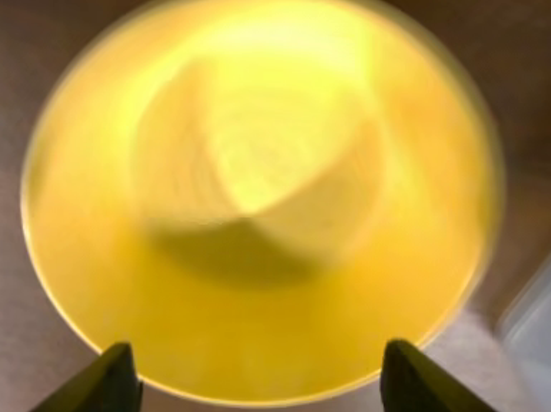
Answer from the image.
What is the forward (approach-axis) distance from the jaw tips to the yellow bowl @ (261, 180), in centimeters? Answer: 7.9 centimeters
